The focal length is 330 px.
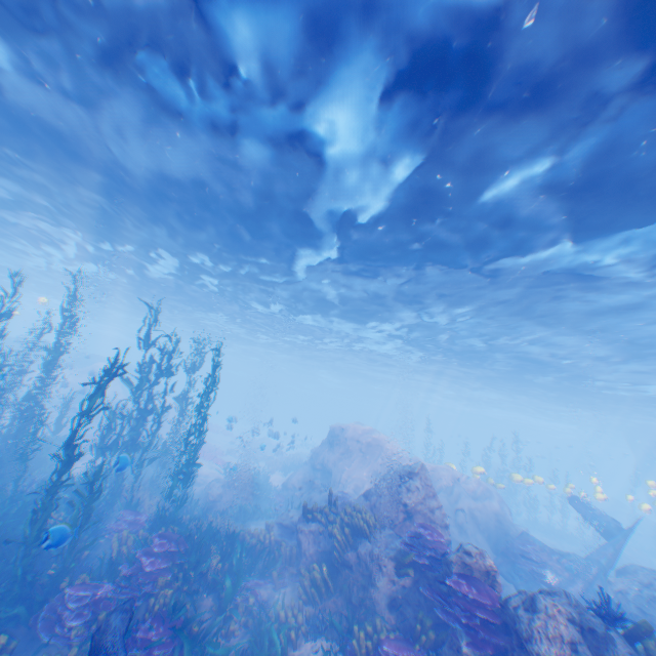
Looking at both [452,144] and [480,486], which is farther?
[480,486]

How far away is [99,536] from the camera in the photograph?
35.3 feet

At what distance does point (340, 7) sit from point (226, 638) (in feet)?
45.8

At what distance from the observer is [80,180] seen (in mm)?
13727

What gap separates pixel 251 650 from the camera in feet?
24.5

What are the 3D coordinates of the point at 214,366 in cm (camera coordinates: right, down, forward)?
(-428, 145, 1240)

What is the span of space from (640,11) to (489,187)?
422cm

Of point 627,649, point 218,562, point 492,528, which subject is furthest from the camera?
point 492,528

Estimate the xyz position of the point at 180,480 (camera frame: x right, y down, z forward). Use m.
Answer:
(-5.21, 5.39, 11.62)

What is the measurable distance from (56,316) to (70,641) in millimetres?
73665

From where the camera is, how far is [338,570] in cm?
960

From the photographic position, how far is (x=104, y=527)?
1095 cm

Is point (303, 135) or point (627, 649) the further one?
point (303, 135)

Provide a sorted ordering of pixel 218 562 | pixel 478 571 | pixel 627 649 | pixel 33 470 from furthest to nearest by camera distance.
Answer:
1. pixel 33 470
2. pixel 218 562
3. pixel 478 571
4. pixel 627 649

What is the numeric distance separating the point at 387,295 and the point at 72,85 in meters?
14.8

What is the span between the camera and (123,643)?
4.90m

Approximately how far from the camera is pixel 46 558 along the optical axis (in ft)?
29.6

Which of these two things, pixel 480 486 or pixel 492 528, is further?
pixel 480 486

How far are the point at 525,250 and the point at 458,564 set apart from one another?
32.9 ft

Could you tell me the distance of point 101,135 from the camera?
10.7 metres

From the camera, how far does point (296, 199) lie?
11.7 m

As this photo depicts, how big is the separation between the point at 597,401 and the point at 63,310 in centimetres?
4261

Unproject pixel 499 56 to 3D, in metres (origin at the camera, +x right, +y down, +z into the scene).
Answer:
(3.24, -5.11, 6.19)
